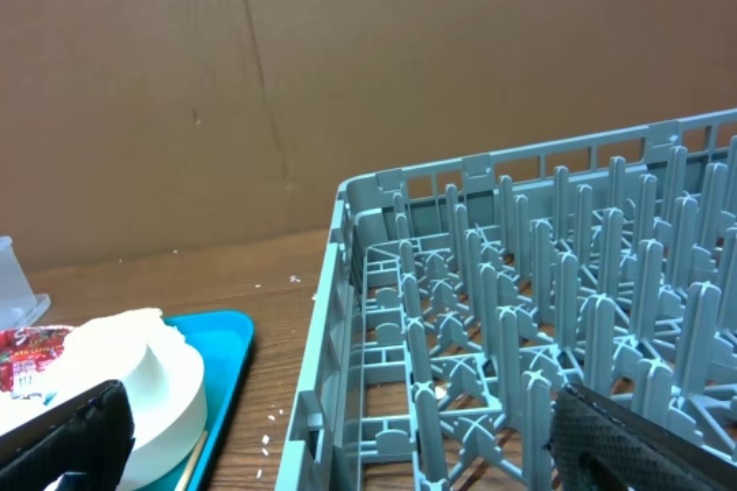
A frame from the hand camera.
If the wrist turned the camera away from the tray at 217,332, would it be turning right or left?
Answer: right
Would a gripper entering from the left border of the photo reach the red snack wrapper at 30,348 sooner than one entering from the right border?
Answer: yes
